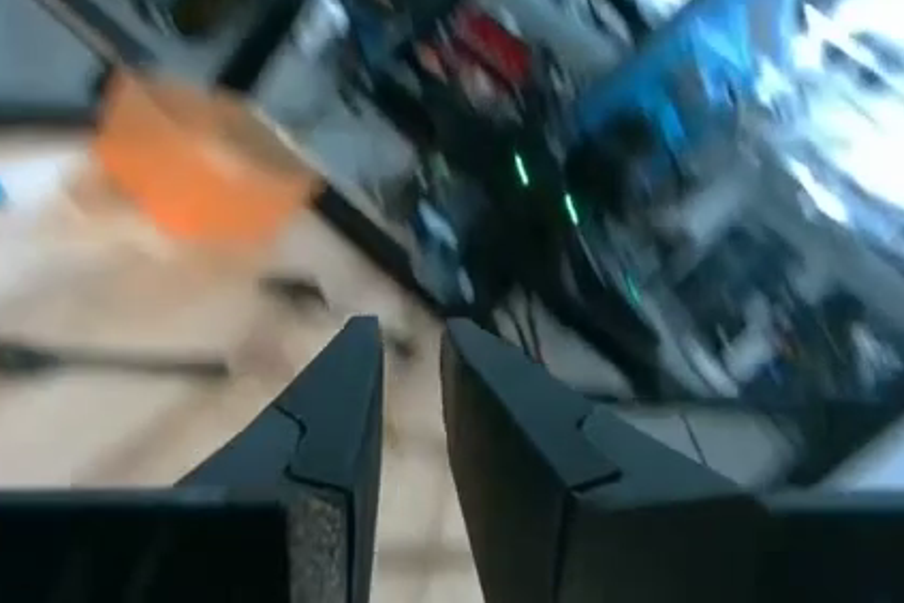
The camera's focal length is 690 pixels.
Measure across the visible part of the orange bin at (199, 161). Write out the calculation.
Real size: about 19.6 cm
Edge pixels: (108, 96), (284, 228)
Size in pixels = sqrt((284 - 108)^2 + (228 - 96)^2) = 220 px
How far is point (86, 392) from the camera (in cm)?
33.9
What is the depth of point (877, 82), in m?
3.992
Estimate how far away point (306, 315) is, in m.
0.565
